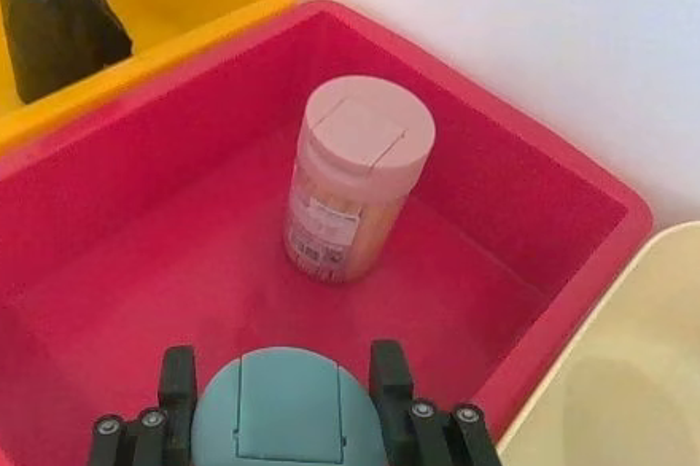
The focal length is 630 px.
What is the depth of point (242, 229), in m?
0.294
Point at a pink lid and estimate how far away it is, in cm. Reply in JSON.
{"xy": [353, 177], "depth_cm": 22.6}
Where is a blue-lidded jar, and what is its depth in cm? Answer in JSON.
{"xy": [288, 411], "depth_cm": 14.8}
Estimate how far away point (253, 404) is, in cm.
14.9
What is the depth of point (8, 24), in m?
0.290
